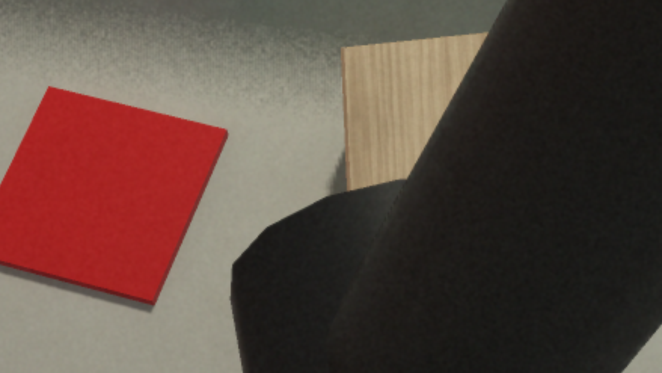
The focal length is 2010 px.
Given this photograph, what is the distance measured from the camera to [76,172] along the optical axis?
708 millimetres

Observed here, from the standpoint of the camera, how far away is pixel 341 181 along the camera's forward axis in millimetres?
696

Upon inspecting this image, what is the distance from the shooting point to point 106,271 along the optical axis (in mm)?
687

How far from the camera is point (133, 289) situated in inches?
26.85

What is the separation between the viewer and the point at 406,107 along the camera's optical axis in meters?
0.65

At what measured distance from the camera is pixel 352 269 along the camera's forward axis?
0.45m

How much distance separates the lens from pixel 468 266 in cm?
37.7

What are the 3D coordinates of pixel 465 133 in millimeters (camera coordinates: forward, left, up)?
(368, -25, 10)

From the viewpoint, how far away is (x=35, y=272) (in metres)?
0.69

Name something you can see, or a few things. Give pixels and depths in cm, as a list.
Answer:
- tile (100,195): 70.2 cm
